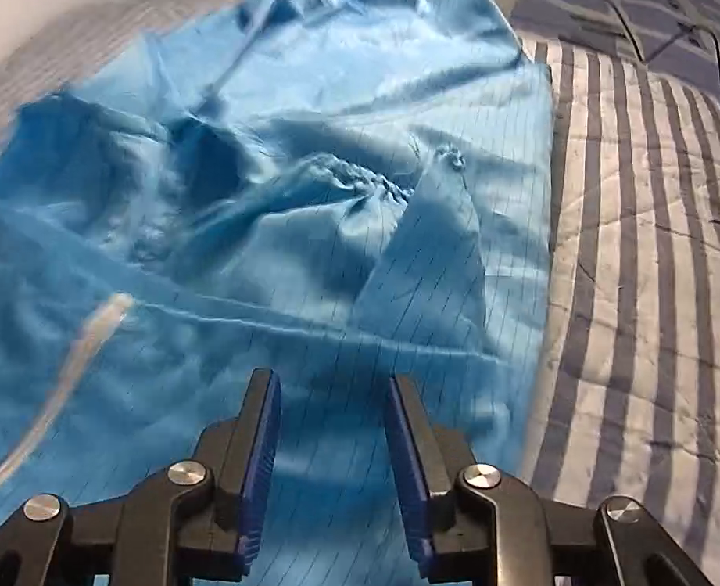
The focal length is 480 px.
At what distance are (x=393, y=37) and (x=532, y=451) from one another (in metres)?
0.289

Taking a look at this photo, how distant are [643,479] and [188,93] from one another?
310mm

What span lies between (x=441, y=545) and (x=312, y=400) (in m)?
0.078

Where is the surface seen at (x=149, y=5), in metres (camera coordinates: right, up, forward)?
(-0.229, 0.316, 0.426)

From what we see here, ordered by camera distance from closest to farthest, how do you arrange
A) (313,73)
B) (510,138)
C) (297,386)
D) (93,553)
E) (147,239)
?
1. (93,553)
2. (297,386)
3. (147,239)
4. (510,138)
5. (313,73)

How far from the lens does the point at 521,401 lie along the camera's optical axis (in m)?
0.152

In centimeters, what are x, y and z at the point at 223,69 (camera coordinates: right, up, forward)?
(-9.0, 14.8, 28.6)

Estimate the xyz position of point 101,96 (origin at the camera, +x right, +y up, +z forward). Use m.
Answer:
(-0.166, 0.125, 0.259)

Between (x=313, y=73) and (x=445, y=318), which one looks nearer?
(x=445, y=318)

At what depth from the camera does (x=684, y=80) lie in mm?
365

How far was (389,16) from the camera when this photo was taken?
1.095ft

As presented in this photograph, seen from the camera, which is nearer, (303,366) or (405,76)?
(303,366)

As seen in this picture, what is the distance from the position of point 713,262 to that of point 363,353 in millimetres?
206

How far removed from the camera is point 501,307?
17.4cm

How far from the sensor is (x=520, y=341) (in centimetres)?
16.5

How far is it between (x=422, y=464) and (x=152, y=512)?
0.048 m

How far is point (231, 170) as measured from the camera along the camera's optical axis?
0.200 m

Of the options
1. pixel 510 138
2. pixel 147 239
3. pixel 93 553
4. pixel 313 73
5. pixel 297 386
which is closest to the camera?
pixel 93 553

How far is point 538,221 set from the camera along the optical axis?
19.8 centimetres

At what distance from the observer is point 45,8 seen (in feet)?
1.333

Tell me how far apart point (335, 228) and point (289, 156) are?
6.5 cm

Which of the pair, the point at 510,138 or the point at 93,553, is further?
the point at 510,138

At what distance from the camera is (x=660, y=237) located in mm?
221
